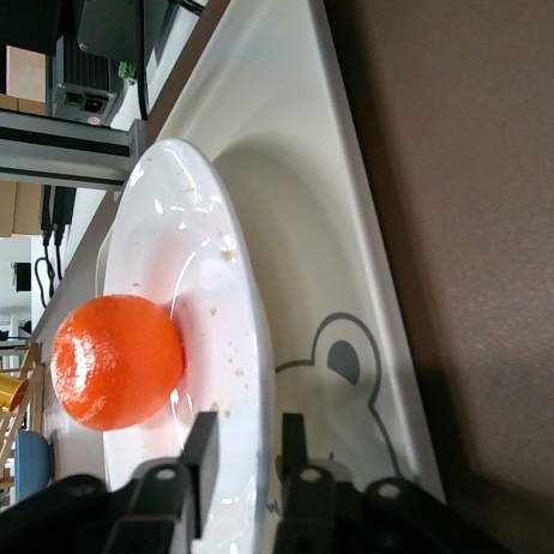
A grasp on the orange requires a jaw opening of about 7.1 cm.
The range from the camera to the orange is 23.4 cm.
A straight line from the plate near (175, 253) to the orange near (116, 363) would be 6.7 cm long.
